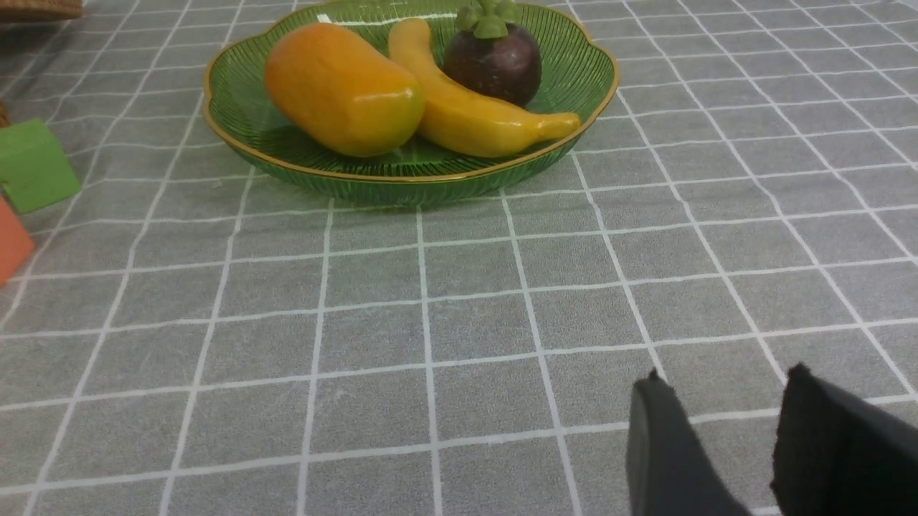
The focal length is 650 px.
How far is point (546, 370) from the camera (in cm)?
27.7
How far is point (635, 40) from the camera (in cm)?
52.4
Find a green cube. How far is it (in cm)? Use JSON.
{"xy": [39, 181], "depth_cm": 36.4}
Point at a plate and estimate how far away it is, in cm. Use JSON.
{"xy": [396, 183], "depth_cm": 32.0}
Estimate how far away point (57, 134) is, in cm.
43.6
